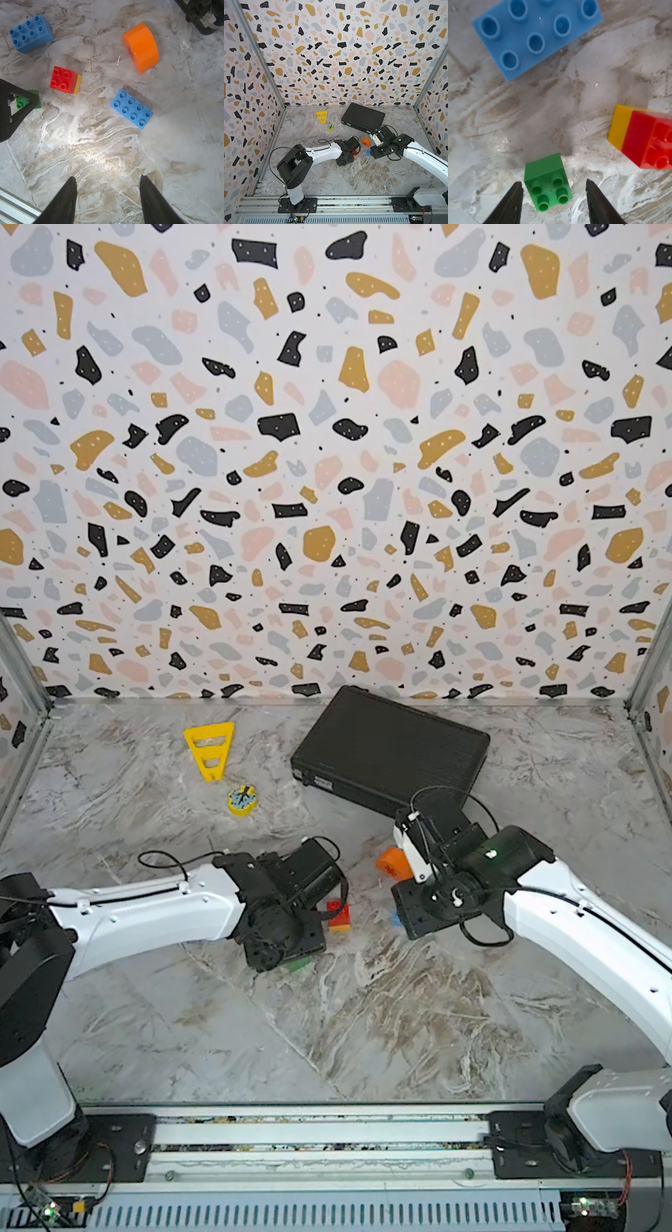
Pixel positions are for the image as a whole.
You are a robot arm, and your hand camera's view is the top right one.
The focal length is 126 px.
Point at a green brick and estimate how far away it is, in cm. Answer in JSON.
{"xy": [548, 180], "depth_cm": 9.5}
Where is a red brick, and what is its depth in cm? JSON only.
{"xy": [657, 139], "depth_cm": 7.8}
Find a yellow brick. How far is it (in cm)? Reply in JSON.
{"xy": [620, 126], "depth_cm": 10.0}
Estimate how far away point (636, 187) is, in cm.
13.8
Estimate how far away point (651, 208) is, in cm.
15.1
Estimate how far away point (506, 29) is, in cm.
6.5
